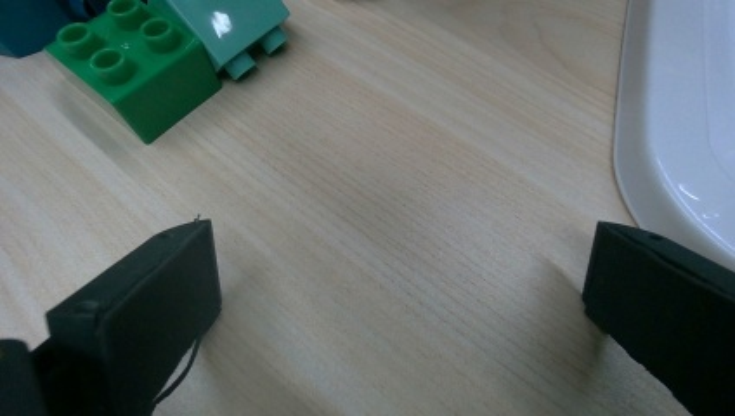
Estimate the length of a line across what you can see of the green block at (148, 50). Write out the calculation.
Actual size ≈ 2.9 cm
Endpoints: (102, 98), (174, 23)
Size in pixels = √((174 − 102)² + (98 − 23)²) = 104 px
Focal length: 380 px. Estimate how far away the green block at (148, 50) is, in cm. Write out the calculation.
Distance = focal length × actual size / size in pixels = 380 × 2.9 / 104 = 10.6 cm
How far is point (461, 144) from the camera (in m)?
0.12
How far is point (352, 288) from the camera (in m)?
0.10
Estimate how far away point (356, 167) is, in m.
0.12
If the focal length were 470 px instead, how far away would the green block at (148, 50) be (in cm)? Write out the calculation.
Distance = focal length × actual size / size in pixels = 470 × 2.9 / 104 = 13.1 cm
